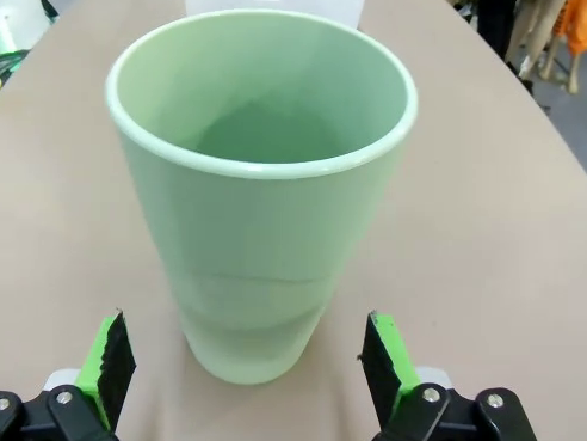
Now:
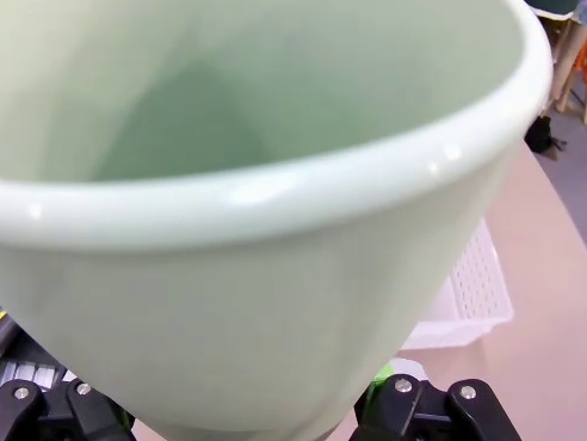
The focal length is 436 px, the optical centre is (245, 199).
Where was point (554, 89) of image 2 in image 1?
[534, 49]
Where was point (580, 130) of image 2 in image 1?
[565, 99]
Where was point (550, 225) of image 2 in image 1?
[507, 103]
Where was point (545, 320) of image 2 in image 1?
[503, 194]
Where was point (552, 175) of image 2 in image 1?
hidden
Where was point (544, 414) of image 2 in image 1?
[509, 308]
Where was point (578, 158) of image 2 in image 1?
[562, 124]
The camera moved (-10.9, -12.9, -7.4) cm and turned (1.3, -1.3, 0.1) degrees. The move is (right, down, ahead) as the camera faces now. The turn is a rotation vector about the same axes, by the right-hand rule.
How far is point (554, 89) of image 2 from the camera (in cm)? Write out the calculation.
In image 1: (534, 49)
Lens distortion: too large to triangulate
Estimated depth ≈ 170.9 cm
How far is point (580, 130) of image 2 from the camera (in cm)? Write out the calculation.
In image 1: (565, 99)
Lens distortion: too large to triangulate
Estimated depth ≈ 202.8 cm
